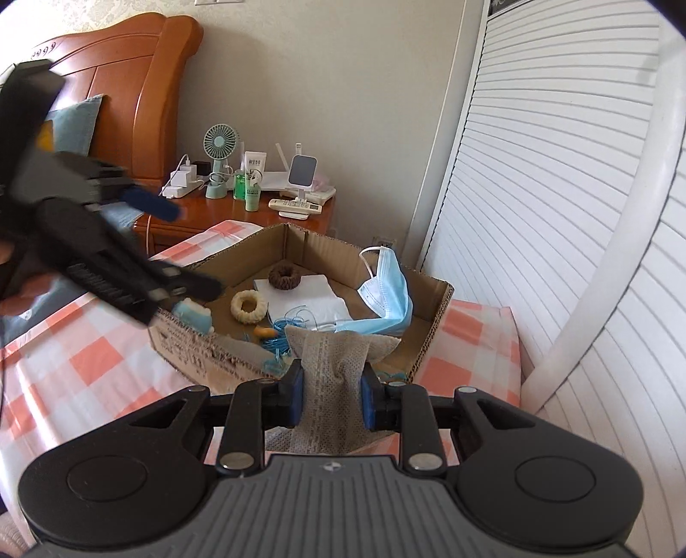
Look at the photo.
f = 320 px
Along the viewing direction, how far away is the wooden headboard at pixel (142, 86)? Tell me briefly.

Looks like 66.9 cm.

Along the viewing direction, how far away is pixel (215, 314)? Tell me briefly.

Looks like 35.0 cm.

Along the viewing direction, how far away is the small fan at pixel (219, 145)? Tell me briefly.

Looks like 77.1 cm.

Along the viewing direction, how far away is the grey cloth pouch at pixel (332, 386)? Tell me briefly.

Looks like 13.8 cm.

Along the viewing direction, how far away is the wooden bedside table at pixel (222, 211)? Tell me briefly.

Looks like 76.3 cm.

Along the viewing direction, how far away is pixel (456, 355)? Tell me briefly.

Looks like 37.4 cm.

